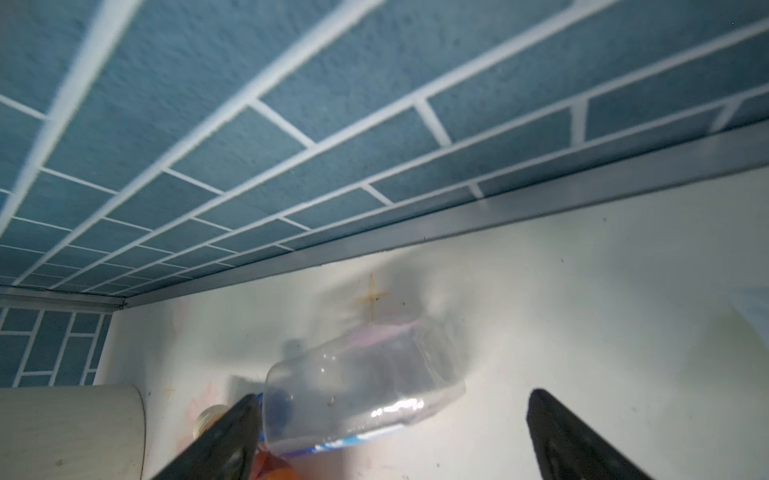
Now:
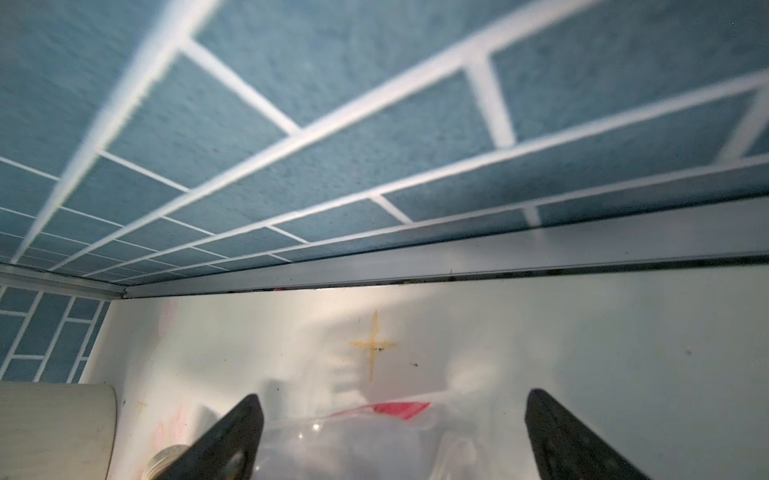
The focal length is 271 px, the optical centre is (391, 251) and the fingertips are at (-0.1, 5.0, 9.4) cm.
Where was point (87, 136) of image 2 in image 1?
[160, 158]
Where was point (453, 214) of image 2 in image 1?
[421, 194]
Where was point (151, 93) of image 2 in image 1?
[220, 128]
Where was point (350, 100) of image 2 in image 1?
[348, 125]
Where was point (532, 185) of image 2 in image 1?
[469, 168]
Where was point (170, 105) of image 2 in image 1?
[230, 135]
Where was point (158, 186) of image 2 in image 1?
[199, 191]
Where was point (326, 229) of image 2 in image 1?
[326, 215]
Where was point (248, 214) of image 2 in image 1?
[266, 208]
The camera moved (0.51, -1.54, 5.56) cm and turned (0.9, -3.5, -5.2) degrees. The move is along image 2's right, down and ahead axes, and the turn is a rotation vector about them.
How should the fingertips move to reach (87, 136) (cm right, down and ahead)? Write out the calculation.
In image 1: (160, 158)
Lens distortion: small
With the camera's turn undone = (160, 158) rotated by (-0.9, 3.5, 5.2) degrees = (197, 148)
Shift in x = 197 - 87 = 110 px
Pixels from centre = 197 - 391 = -194 px
Depth = (focal length × move right - pixels from centre × move ahead) / shift = (271 × 0.51 - (-194) × 5.56) / 110 = (138.21 - (-1078.64)) / 110 = 1216.85 / 110 = 11.1 cm
Right of the camera ≈ -12.4 cm
Down from the camera ≈ -4.4 cm
From the fingertips = (right, down, depth) - fingertips = (-12.4, -4.4, 11.1) - (-0.1, 5.0, 9.4) = (-12.3, -9.4, 1.7) cm
Would closing now pinch that exact spot? no
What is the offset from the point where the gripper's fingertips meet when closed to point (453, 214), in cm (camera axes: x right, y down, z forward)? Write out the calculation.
In image 1: (421, 194)
Lens distortion: small, but non-square pixels can throw off triangulation
Estimated depth ≈ 14.5 cm
Right of the camera ≈ 3.3 cm
Down from the camera ≈ -1.8 cm
From the fingertips = (right, down, depth) - fingertips = (3.3, -1.8, 14.5) - (-0.1, 5.0, 9.4) = (3.4, -6.8, 5.1) cm
Would closing now pinch that exact spot? no
